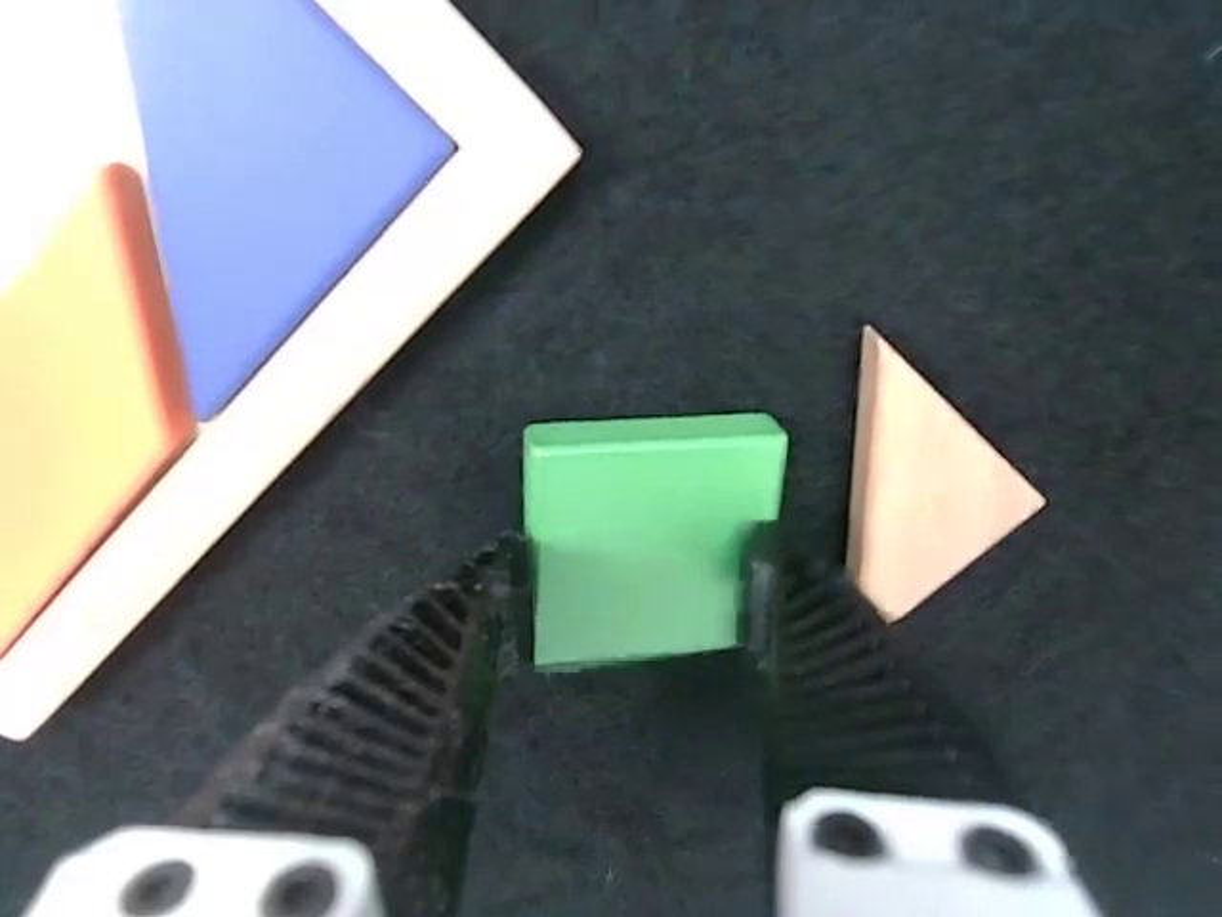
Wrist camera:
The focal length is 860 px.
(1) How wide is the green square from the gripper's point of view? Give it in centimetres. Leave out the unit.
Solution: 3.2
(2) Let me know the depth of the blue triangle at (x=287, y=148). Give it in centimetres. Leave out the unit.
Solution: 10.9
